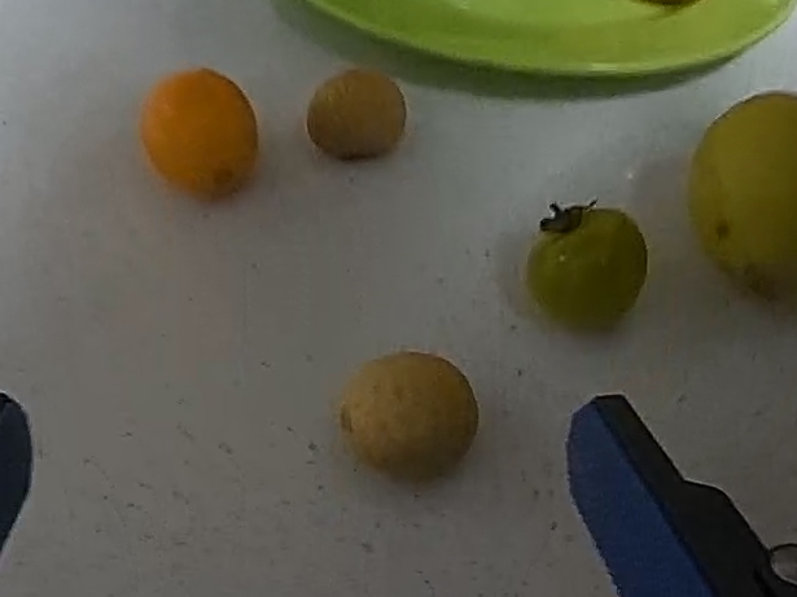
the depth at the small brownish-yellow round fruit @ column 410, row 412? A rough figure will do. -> I'd estimate 15 cm.
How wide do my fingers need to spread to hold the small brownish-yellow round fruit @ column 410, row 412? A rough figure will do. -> Roughly 3 cm.
